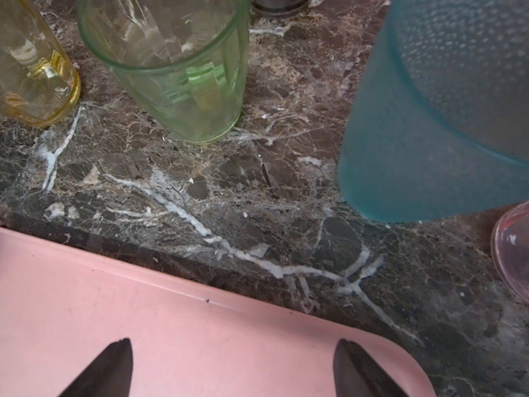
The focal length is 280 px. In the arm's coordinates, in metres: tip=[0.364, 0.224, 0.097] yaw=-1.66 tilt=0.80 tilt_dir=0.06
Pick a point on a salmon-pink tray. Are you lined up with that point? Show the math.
Salmon-pink tray: pixel (232, 359)
Going straight down, the gripper lands at: (247, 330)
Gap right in the picture: about -0.010 m
Gap up in the picture: about -0.015 m
Picture right, in the arm's axes = (cos(yaw), sin(yaw)) = (cos(-1.66), sin(-1.66)) = (-0.089, -0.996)
Picture up, in the arm's axes = (-sin(yaw), cos(yaw)) = (0.996, -0.089)
Move = gap right * picture right + gap up * picture up = -0.010 * (-0.089, -0.996) + (-0.015) * (0.996, -0.089) = (-0.014, 0.011) m
Target = tip + move = (0.364, 0.224) + (-0.014, 0.011) = (0.350, 0.235) m
Distance to move = sqrt((-0.014)^2 + 0.011^2) = 0.018 m
Lined up (within 0.02 m)? 0.018 < 0.02, so yes
